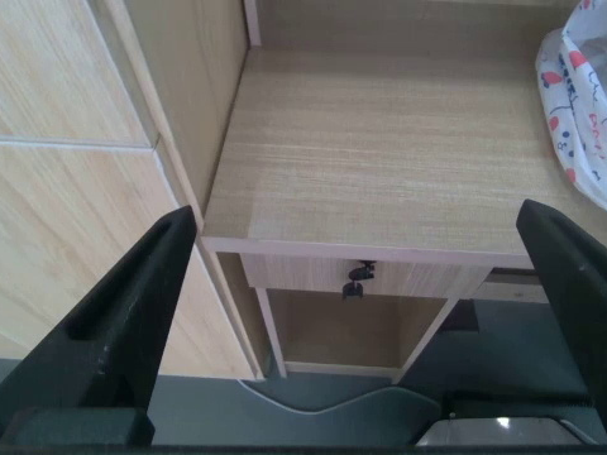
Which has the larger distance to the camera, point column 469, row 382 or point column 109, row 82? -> Point column 469, row 382
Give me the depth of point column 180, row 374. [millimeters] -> 948 millimeters
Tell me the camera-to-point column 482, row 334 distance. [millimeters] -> 1042 millimeters
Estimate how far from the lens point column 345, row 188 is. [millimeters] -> 435 millimeters
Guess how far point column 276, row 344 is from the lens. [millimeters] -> 765 millimeters
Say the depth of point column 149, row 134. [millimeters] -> 311 millimeters
